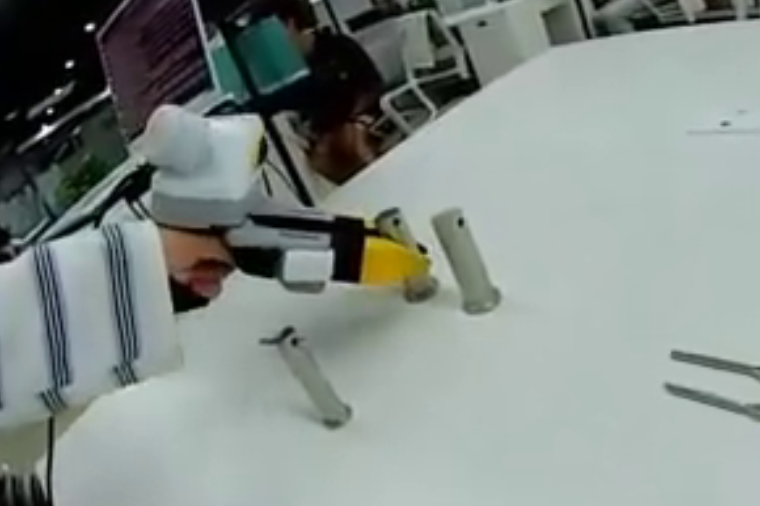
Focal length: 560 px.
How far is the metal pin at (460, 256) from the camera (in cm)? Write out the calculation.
Real size: about 6.7 cm
Opposite edges: (440, 212), (486, 310)
Size in the image = sqrt((486 - 440)^2 + (310 - 212)^2) = 108 px
Distance from the camera = focal length * real size / size in the image = 560 * 6.7 / 108 = 34.7 cm
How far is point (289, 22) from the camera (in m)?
1.708
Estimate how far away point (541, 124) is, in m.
0.629
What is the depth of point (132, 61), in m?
0.709
